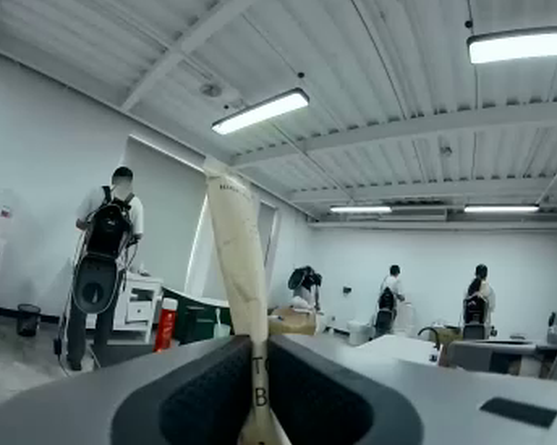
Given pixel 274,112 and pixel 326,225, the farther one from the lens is pixel 326,225.
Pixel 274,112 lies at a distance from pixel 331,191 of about 9.2 feet.
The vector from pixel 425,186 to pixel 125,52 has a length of 14.6 feet.
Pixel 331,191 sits 15.5 feet from the camera.
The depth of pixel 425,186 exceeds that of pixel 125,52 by 6.1 feet.
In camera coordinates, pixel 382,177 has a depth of 12.5 feet.
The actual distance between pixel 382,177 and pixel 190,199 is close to 10.3 feet.
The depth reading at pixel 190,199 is 12.3 feet.
